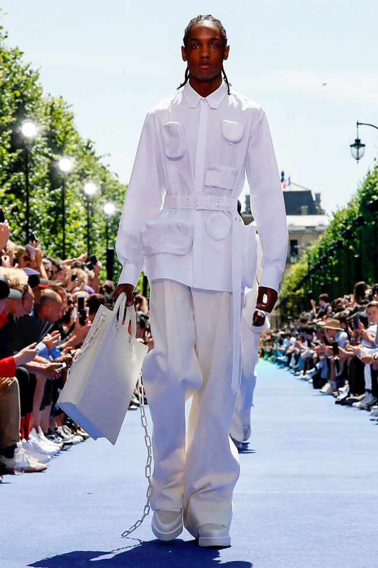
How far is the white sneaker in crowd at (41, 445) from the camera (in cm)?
1016.4
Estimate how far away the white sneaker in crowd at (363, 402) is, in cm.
1803.1
